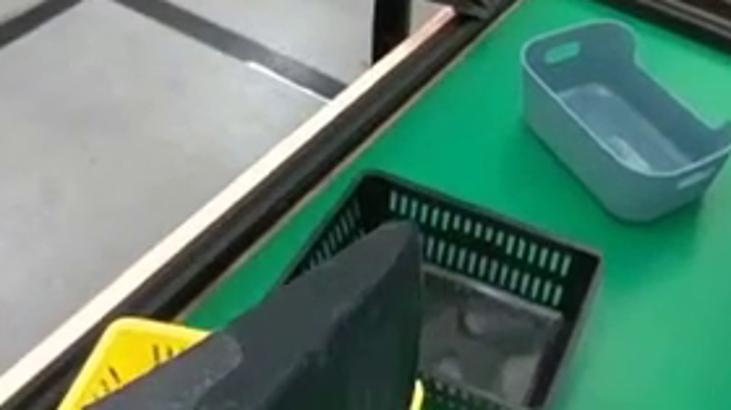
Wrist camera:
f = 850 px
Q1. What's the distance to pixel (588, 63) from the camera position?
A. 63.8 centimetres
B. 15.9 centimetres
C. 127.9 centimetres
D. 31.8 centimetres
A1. A. 63.8 centimetres

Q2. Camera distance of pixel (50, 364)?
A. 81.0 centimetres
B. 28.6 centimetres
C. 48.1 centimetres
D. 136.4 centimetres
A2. C. 48.1 centimetres

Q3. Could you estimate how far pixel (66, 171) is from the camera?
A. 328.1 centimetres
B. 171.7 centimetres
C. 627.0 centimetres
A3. B. 171.7 centimetres

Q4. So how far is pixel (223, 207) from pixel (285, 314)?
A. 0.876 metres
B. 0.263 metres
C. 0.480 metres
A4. C. 0.480 metres

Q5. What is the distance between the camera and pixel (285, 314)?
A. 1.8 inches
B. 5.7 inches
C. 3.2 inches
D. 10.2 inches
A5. C. 3.2 inches

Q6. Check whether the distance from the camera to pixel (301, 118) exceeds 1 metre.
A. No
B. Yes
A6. B. Yes

